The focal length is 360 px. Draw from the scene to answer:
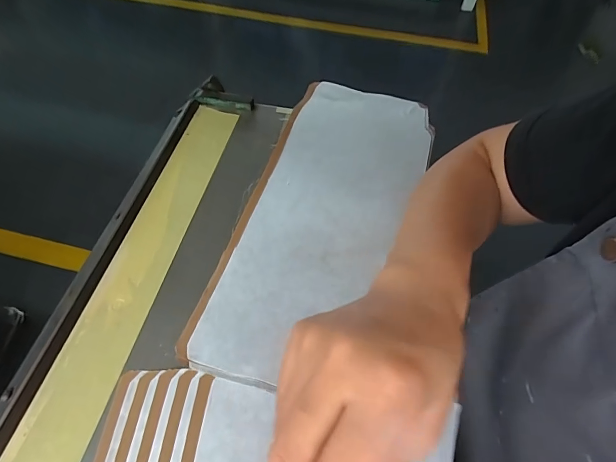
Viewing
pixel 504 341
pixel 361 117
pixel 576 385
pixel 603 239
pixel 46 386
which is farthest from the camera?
pixel 361 117

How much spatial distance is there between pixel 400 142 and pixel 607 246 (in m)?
0.286

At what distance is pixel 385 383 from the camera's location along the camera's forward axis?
0.136m

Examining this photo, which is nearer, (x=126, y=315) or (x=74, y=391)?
(x=74, y=391)

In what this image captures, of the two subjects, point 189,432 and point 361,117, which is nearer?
point 189,432

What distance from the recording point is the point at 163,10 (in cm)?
236.0

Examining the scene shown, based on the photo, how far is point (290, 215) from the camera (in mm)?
408

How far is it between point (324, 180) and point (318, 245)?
0.093 m

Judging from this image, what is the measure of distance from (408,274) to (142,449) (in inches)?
9.77

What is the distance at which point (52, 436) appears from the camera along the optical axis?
287 mm

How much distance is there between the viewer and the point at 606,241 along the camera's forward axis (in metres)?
0.228

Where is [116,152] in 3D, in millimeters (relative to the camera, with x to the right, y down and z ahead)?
(-918, -375, 1744)

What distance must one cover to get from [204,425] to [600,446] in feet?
0.837

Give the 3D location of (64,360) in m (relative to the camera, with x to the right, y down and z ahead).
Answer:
(-0.214, 0.114, 0.320)

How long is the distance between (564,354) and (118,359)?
13.39 inches

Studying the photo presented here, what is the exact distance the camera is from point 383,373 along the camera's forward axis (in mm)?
138

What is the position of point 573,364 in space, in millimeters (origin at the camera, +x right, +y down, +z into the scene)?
(154, 77, 210)

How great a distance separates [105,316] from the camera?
34.1 centimetres

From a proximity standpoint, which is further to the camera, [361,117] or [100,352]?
[361,117]

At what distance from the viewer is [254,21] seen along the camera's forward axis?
86.83 inches

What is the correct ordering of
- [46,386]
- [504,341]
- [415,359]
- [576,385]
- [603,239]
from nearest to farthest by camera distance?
[415,359], [576,385], [603,239], [504,341], [46,386]

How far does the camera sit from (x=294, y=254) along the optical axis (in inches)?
14.85

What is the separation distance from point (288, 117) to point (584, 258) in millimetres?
382
